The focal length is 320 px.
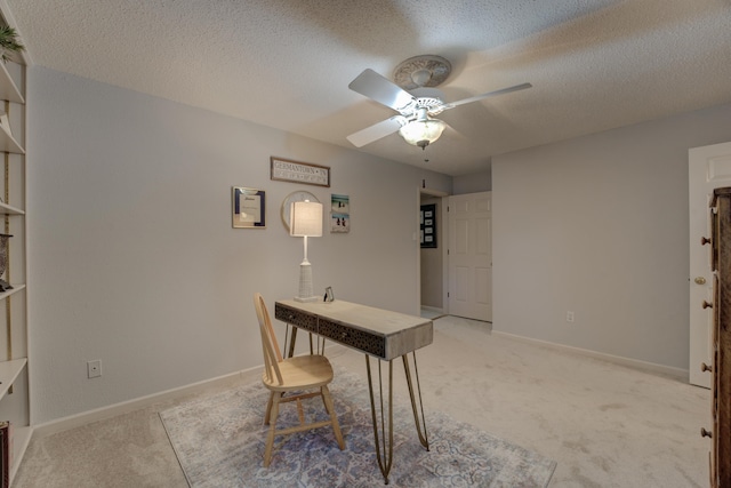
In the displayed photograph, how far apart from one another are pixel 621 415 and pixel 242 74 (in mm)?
3389

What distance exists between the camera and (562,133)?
315 cm

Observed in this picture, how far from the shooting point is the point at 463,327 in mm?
4410

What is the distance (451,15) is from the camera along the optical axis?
1.52 metres

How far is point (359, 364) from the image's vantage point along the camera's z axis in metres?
3.13

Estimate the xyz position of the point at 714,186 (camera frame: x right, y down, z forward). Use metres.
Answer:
(2.65, -0.43, 2.40)

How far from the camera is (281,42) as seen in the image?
1720mm

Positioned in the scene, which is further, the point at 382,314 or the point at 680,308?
the point at 680,308

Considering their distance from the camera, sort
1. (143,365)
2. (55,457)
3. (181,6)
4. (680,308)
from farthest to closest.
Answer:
(680,308) → (143,365) → (55,457) → (181,6)

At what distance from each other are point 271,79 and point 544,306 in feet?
11.5

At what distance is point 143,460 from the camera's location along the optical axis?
1.73 metres

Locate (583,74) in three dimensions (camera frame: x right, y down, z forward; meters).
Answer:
(1.41, -1.10, 2.05)

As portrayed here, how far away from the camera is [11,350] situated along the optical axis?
6.04 ft

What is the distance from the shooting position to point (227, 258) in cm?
270

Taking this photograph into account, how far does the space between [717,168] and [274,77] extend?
3385 millimetres

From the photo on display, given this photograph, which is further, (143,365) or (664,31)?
(143,365)

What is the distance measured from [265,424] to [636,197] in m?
3.68

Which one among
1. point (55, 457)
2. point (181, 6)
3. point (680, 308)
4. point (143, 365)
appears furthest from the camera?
point (680, 308)

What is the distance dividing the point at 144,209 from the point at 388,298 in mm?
2731

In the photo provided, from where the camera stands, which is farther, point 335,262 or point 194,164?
point 335,262

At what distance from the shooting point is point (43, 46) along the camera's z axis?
1749mm

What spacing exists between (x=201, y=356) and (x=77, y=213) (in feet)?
4.39

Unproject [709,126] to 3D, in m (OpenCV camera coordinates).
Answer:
(2.82, -0.96, 2.59)
